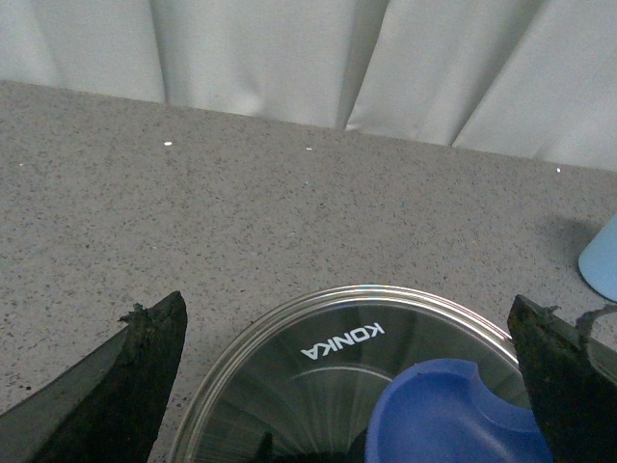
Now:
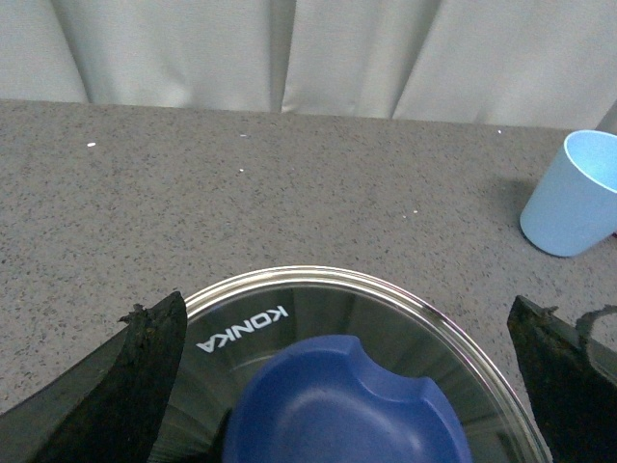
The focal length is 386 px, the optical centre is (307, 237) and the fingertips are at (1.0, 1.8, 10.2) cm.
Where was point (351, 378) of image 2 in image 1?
[469, 402]
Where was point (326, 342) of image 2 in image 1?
[448, 365]
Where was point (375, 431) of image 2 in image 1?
[491, 455]
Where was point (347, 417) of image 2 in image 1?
[466, 439]
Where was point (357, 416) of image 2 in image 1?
[474, 439]
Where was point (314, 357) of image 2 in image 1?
[437, 378]
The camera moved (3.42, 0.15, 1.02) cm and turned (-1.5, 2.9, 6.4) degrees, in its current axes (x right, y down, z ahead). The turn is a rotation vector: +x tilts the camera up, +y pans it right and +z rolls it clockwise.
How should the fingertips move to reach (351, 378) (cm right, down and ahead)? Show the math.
In image 1: (469, 402)
Lens distortion: small
Without the rotation = (469, 402) rotated by (1.5, -2.9, -6.4) degrees = (461, 370)
Parallax in x = 461 - 351 = 110 px
Pixels from centre = 461 - 307 = 154 px
Depth = (focal length * move right - pixels from centre * move ahead) / parallax = (386 * 3.42 - 154 * 1.02) / 110 = (1320.12 - 157.08) / 110 = 1163.04 / 110 = 10.6 cm
Right of the camera = (x - centre x) * depth / focal length = (351 - 307) * 10.6 / 386 = 1.2 cm
Down from the camera = (y - centre y) * depth / focal length = (378 - 237) * 10.6 / 386 = 3.9 cm
From the fingertips = (right, down, depth) - fingertips = (1.2, 3.9, 10.6) - (1.0, 1.8, 10.2) = (0.2, 2.1, 0.4) cm
Between the fingers? no
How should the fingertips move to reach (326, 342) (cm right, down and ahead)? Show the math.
In image 1: (448, 365)
Lens distortion: small
Without the rotation = (448, 365) rotated by (1.5, -2.9, -6.4) degrees = (438, 337)
Parallax in x = 438 - 326 = 112 px
Pixels from centre = 438 - 307 = 131 px
Depth = (focal length * move right - pixels from centre * move ahead) / parallax = (386 * 3.42 - 131 * 1.02) / 112 = (1320.12 - 133.62) / 112 = 1186.5 / 112 = 10.6 cm
Right of the camera = (x - centre x) * depth / focal length = (326 - 307) * 10.6 / 386 = 0.5 cm
Down from the camera = (y - centre y) * depth / focal length = (342 - 237) * 10.6 / 386 = 2.9 cm
From the fingertips = (right, down, depth) - fingertips = (0.5, 2.9, 10.6) - (1.0, 1.8, 10.2) = (-0.5, 1.1, 0.4) cm
Between the fingers? maybe
